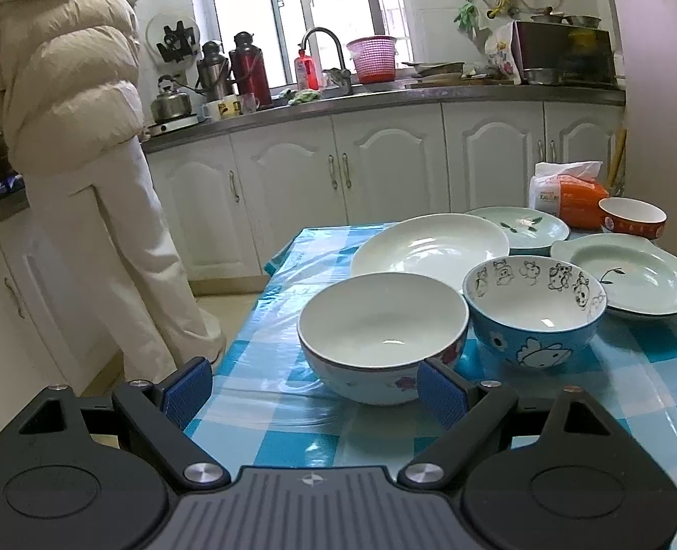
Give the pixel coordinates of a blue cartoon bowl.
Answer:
[535,308]

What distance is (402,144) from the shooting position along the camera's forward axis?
119.0 cm

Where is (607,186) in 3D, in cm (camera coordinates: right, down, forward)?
(98.4, -31.8, 110.5)

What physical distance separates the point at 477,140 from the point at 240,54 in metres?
0.942

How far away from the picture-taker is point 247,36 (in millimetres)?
1260

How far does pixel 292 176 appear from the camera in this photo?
1.293 metres

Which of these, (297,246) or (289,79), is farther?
(289,79)

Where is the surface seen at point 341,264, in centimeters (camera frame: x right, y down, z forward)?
(0.3, -1.3, 45.8)

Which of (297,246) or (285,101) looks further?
(285,101)

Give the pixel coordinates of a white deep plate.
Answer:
(430,249)

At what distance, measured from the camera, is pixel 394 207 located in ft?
4.232

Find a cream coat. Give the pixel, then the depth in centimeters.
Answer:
(62, 118), 57.0 centimeters

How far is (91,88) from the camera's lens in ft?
1.973

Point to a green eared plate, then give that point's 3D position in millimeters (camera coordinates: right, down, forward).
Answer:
(632, 276), at (309, 2, 311)

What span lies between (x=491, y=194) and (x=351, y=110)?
54.7 centimetres

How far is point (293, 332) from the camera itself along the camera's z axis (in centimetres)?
33.3

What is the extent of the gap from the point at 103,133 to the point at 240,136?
0.652 m

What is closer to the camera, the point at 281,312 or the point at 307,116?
the point at 281,312

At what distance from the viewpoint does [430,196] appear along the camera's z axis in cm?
125.5

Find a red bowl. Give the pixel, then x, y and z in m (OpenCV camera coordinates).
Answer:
[632,217], at (0.356, -0.068, 0.354)

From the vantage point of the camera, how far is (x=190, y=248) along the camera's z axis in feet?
4.848

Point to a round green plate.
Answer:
[522, 225]

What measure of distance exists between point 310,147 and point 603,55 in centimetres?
121.3
